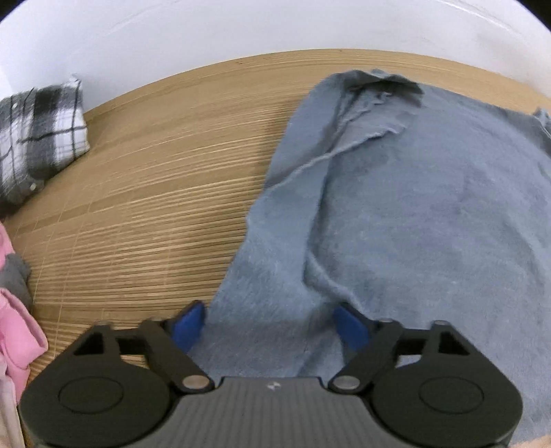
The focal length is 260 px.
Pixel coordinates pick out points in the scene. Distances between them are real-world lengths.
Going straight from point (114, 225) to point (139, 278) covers 7.3 cm.
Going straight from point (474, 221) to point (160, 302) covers 25.7 cm.
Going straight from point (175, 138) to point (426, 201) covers 27.2 cm.
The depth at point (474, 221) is 16.8 cm.
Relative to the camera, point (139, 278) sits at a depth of 18.5 cm.
